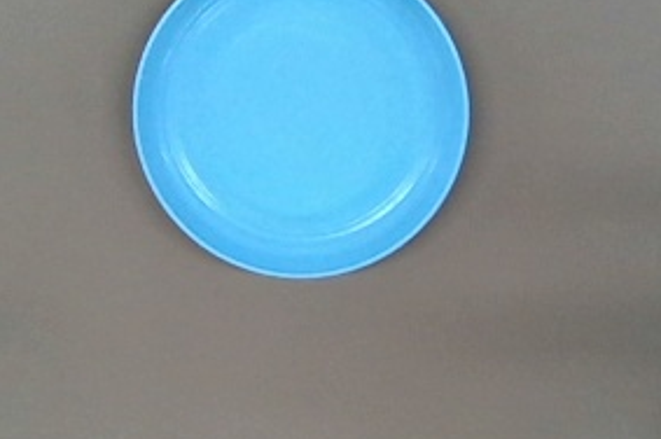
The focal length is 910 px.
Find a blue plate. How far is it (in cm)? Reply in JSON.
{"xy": [300, 115], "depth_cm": 55.7}
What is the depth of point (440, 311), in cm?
59.6
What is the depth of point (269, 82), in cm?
55.2
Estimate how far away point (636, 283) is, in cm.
58.7
